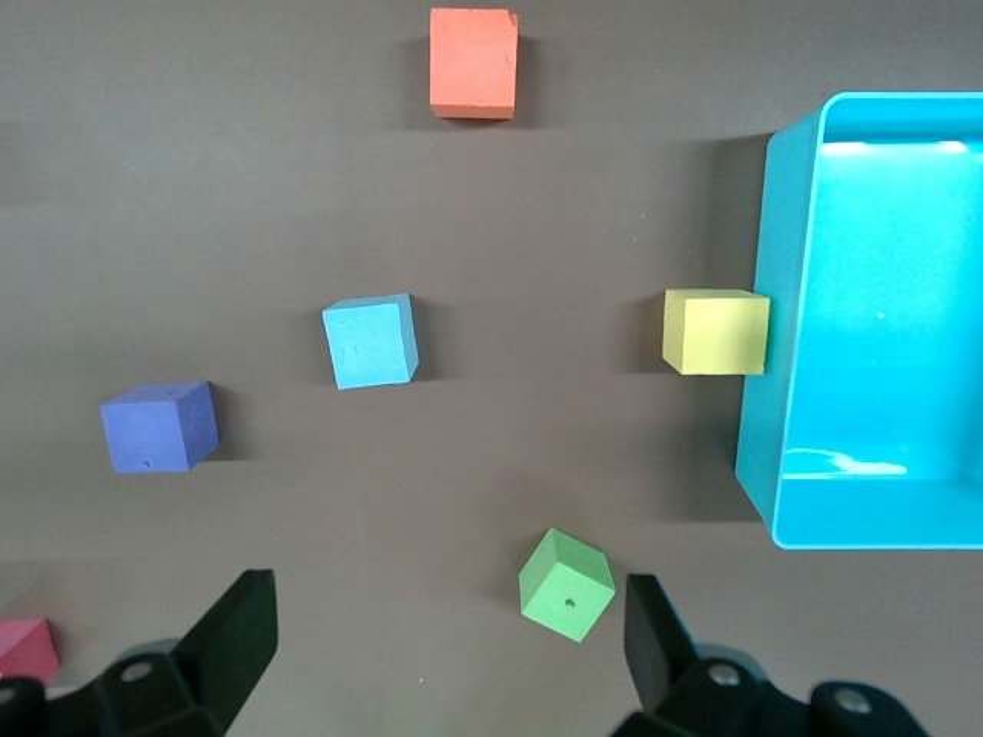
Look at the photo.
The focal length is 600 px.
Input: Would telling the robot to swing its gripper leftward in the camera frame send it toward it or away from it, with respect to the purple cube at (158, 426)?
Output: Toward it.
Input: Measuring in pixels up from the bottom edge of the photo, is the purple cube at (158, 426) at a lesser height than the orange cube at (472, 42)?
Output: Yes.
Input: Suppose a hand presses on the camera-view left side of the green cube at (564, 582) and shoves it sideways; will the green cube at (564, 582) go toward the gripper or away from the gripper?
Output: Away from the gripper.
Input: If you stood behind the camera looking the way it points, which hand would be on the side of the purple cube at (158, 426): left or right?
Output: Left.
